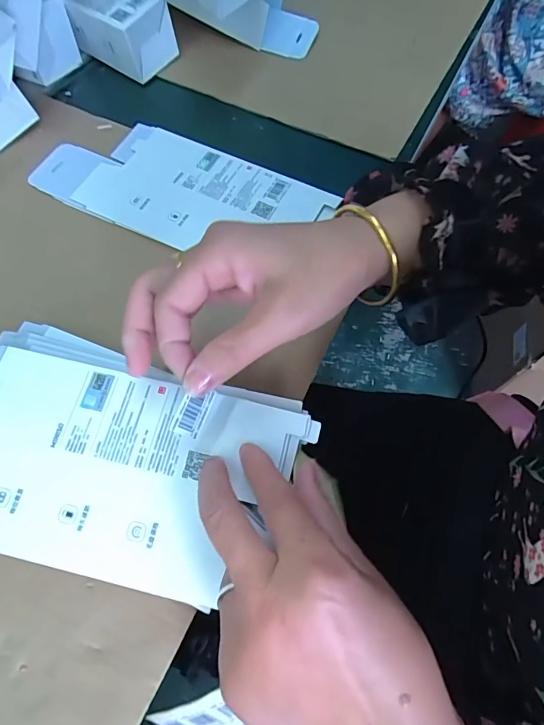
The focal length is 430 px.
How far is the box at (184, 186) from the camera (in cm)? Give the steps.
Edges: (28, 178), (340, 200)
Real size ≈ 29.9 cm
Size in the image = √((340 - 28)² + (200 - 178)²) = 313 px
Depth = focal length × real size / size in the image = 430 × 29.9 / 313 = 41.1 cm
